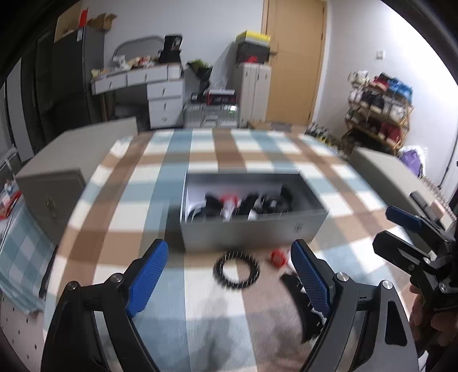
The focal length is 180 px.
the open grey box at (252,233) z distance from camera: 195 millimetres
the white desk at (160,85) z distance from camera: 1288 millimetres
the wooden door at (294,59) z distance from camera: 1618 millimetres
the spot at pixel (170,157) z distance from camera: 397 millimetres
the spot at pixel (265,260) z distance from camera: 212 millimetres
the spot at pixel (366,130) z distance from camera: 1123 millimetres
